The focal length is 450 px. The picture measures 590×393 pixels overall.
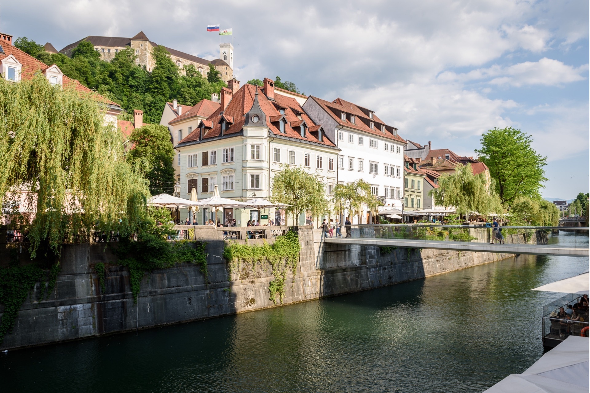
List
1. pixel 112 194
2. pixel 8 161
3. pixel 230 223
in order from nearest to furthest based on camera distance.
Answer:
pixel 8 161 → pixel 112 194 → pixel 230 223

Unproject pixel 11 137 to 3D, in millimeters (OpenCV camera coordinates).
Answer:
(-10225, -2131, 16391)

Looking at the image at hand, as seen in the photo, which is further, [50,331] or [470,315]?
[470,315]

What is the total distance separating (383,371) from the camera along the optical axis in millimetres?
16344

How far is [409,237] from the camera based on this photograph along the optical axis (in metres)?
25.4

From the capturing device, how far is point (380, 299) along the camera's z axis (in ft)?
95.8

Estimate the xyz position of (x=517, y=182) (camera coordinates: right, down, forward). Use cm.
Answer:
(2680, -172, 5484)

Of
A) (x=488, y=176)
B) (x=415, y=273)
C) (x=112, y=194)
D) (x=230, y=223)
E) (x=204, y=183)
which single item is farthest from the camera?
(x=488, y=176)

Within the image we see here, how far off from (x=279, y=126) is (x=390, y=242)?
21.2m

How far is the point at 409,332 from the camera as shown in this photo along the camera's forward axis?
21.5 metres

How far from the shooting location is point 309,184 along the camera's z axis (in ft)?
108

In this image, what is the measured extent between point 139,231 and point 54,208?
4409 millimetres

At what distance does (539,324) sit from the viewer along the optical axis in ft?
72.5

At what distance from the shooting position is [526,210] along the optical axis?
57.4m

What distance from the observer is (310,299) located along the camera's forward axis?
28.7 metres

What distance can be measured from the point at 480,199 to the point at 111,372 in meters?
40.1

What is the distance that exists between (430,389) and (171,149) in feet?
154

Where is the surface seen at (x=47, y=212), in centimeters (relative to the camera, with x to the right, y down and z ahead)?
(-929, 61, 1708)

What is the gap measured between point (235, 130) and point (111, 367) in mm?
28555

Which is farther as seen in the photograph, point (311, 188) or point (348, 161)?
point (348, 161)

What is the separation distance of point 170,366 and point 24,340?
238 inches

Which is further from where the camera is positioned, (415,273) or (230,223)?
(415,273)

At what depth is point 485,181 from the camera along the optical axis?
49.3 m
